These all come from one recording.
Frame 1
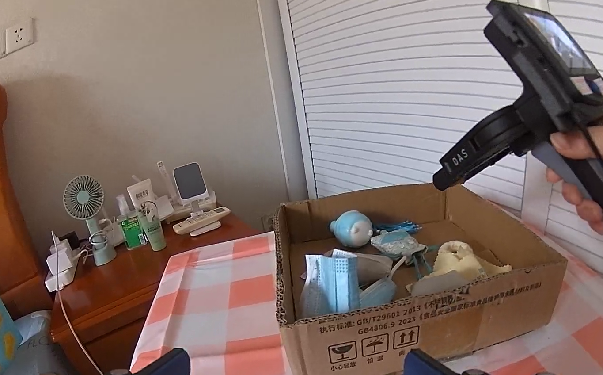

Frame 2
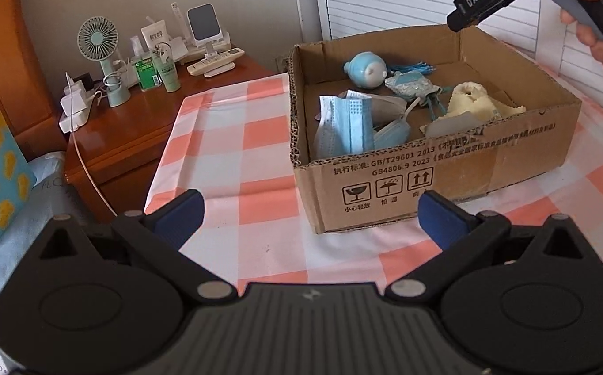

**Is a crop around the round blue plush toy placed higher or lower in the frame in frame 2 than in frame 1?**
higher

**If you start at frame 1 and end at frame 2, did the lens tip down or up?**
down

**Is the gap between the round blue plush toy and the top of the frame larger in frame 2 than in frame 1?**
no

